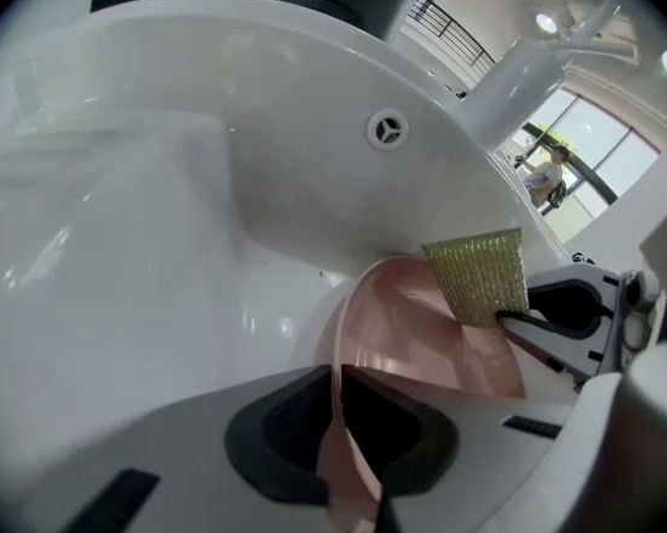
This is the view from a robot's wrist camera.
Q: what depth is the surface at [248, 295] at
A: I'd estimate 12.1 cm.
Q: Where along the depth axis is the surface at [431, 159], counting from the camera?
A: I'd estimate 11.9 cm.
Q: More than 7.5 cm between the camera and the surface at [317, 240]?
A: yes
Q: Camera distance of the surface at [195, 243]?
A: That's 8.3 cm.
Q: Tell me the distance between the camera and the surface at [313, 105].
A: Close to 8.9 cm.
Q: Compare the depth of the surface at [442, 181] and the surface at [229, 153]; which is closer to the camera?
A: Pretty sure it's the surface at [229, 153].
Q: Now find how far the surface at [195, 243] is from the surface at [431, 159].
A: Around 16.6 cm.
